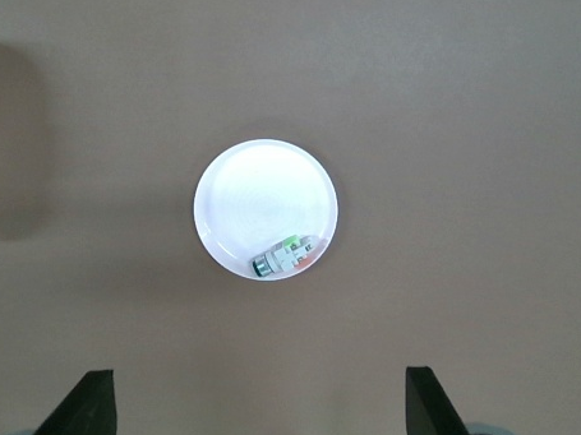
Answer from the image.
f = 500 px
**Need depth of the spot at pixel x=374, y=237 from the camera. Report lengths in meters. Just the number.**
0.658

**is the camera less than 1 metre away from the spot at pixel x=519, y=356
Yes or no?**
yes

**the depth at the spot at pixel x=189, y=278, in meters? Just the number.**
0.673

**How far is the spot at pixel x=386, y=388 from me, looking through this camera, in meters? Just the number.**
0.701

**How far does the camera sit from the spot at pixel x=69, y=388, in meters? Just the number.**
0.707

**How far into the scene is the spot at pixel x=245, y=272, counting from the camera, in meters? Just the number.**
0.654

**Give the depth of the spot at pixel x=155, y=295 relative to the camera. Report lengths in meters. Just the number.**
0.678

